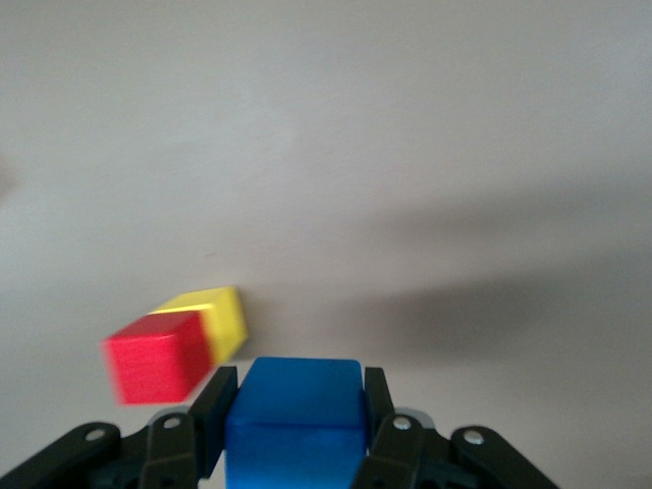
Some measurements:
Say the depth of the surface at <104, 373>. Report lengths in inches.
approx. 15.2 inches
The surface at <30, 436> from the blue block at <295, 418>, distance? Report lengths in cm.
approx. 43.7 centimeters
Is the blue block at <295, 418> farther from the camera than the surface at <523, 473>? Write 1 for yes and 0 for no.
1
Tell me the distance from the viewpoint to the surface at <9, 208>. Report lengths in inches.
approx. 14.3 inches
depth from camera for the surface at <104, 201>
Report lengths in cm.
approx. 34.8 centimeters
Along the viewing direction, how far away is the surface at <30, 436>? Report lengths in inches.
approx. 16.4 inches
